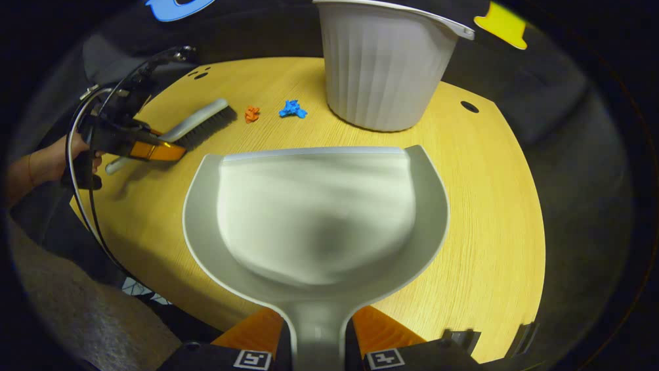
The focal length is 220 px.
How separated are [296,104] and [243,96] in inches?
6.39

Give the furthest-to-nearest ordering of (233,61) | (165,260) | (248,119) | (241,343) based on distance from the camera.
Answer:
1. (233,61)
2. (248,119)
3. (165,260)
4. (241,343)

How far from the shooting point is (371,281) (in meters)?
0.14

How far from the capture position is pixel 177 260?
0.691 ft

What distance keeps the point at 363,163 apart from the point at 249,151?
210 mm

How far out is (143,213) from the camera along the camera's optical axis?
249mm

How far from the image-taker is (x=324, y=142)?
329 mm

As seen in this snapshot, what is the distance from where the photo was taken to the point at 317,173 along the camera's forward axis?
19.0 centimetres

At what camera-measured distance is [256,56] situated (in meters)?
0.59

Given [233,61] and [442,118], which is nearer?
[442,118]

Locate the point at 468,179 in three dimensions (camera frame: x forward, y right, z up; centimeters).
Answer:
(29.2, 22.9, 1.8)

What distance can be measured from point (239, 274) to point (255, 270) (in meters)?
0.02

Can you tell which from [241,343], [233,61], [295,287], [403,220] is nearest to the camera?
[241,343]

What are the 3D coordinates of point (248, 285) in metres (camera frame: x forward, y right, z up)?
(0.124, -0.057, -0.079)

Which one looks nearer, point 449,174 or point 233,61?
point 449,174

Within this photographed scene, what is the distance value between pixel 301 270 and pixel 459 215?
234 mm

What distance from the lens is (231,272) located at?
0.424 ft

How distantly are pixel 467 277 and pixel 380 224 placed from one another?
168mm

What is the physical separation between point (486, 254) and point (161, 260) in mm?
463

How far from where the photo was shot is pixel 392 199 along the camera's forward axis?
7.20 inches

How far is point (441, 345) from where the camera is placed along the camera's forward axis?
0.06 meters

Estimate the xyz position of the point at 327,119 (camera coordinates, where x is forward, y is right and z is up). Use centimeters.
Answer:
(36.6, -0.3, 13.8)

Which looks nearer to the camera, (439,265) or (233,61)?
(439,265)
